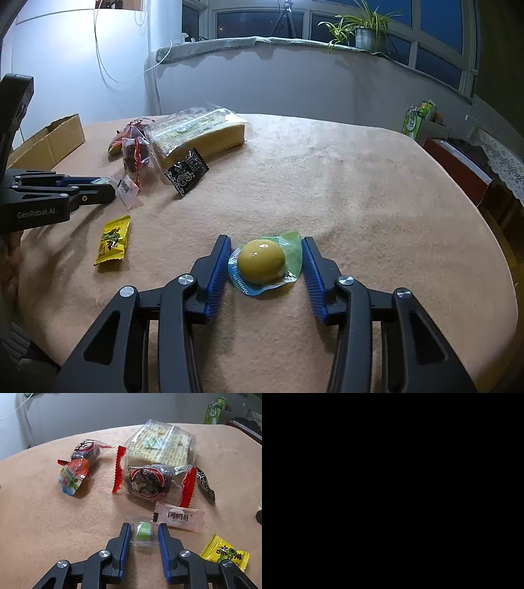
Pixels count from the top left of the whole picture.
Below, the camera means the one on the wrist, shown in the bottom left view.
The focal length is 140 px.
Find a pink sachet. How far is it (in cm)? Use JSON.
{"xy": [179, 517], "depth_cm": 12.7}
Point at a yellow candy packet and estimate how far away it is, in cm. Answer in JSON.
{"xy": [224, 553], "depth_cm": 10.3}
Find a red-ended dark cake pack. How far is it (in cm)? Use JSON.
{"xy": [152, 482], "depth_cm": 12.4}
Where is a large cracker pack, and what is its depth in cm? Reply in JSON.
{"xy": [161, 445], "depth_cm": 17.1}
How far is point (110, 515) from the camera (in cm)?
13.5
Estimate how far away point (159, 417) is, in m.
0.711
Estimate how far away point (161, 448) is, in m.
0.167
